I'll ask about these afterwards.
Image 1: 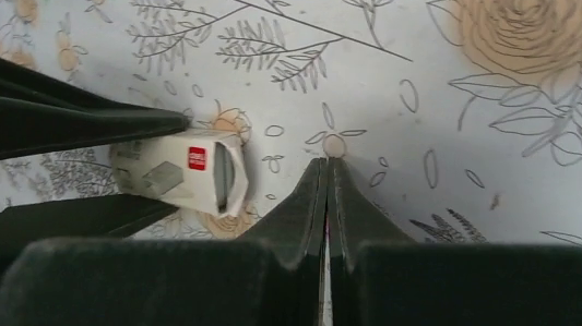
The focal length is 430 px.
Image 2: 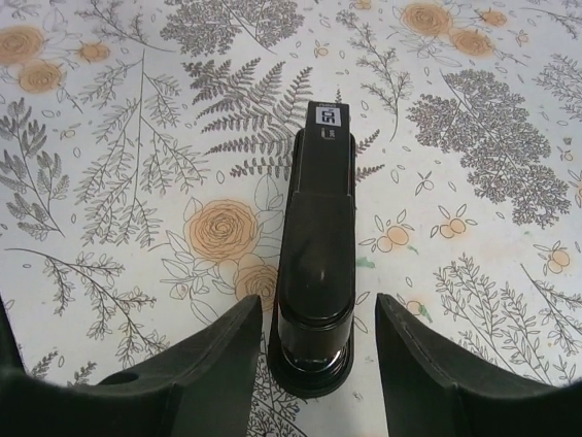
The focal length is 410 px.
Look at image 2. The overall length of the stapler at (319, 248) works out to 152 mm.
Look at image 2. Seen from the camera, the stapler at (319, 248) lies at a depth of 148 mm.
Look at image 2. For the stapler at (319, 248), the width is 27 mm.
